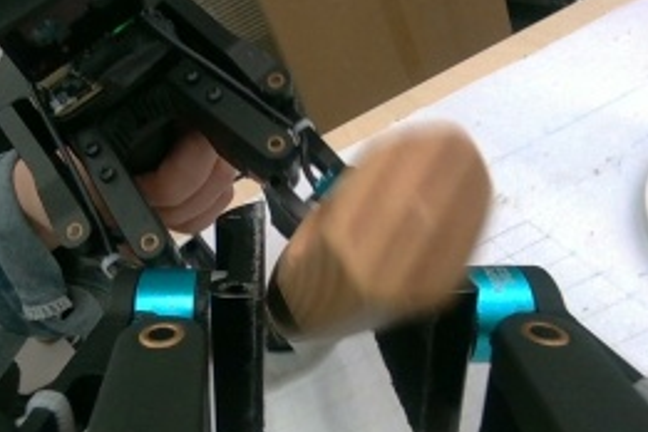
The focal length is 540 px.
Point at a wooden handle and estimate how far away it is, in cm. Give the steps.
Location: (373, 256)
Edge pixels: (331, 197), (449, 296)
Apparent size = sqrt((449 - 331)**2 + (296 - 197)**2) = 154 px
True size ~ 2.3 cm
Depth = focal length * true size / apparent size = 540 * 2.3 / 154 = 8.1 cm
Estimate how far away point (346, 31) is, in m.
1.725
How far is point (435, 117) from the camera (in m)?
0.464
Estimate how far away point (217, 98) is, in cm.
16.0
